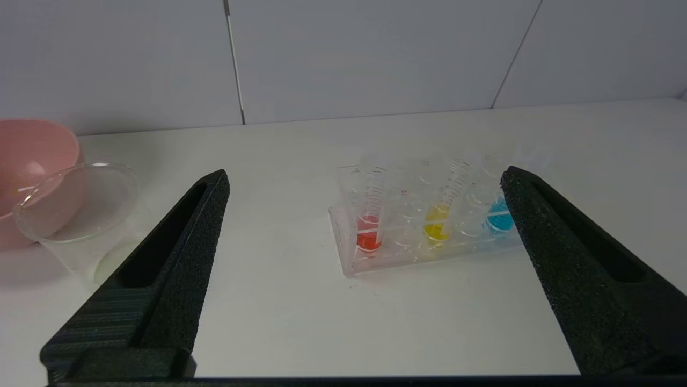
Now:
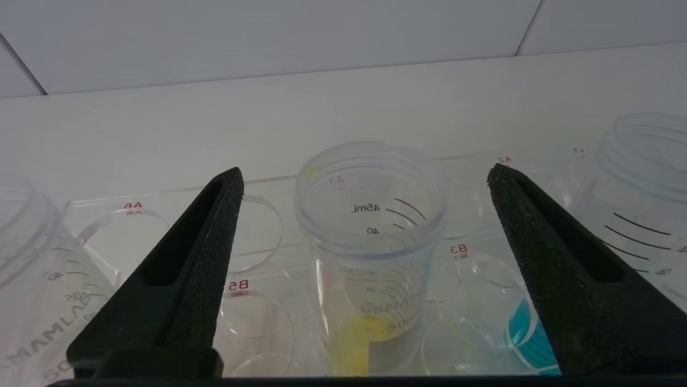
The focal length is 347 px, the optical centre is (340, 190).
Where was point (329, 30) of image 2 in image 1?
[341, 91]
